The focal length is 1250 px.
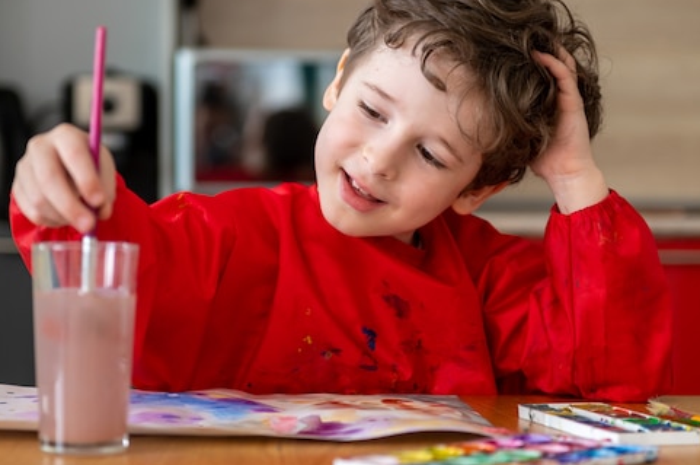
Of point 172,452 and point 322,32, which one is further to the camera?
point 322,32

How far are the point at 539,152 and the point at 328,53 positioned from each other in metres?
1.98

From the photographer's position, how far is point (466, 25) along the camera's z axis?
4.06 ft

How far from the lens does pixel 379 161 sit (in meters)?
1.18

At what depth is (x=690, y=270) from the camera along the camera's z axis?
301cm

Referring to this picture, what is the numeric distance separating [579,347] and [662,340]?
9 centimetres

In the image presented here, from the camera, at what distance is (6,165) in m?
3.26

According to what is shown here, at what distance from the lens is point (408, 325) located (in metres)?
1.31

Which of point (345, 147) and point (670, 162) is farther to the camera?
point (670, 162)

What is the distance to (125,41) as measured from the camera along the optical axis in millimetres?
3622

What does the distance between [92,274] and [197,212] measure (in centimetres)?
51

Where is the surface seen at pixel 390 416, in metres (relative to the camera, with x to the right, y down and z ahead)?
(0.03, 0.13, 0.87)

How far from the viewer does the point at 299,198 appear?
53.6 inches

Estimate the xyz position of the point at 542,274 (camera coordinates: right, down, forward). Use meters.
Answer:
(0.22, 0.05, 1.40)

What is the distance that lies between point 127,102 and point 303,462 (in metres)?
2.72

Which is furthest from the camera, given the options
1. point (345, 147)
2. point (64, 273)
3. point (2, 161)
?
point (2, 161)

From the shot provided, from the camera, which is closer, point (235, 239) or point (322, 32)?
point (235, 239)

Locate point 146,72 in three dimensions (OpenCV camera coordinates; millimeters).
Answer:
(-587, -461, 3631)

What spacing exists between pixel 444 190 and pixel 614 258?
18 cm

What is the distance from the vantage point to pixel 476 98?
4.00 feet

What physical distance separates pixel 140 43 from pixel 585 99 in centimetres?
245

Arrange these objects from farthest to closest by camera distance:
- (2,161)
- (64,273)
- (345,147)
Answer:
1. (2,161)
2. (345,147)
3. (64,273)

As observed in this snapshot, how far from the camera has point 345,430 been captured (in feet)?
2.70
